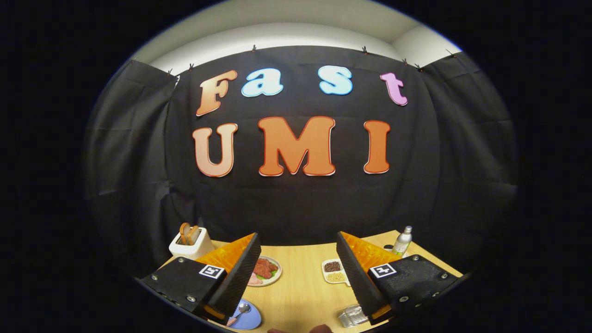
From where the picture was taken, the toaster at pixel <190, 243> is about 38.1 cm away.
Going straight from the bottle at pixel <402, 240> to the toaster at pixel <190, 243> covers 74.8 cm.
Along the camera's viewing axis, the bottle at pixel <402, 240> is 38.2 cm out.
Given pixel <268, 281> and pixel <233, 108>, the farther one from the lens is pixel <233, 108>.
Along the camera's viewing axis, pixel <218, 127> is 68.7 cm out.
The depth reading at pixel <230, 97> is 65.6 cm.
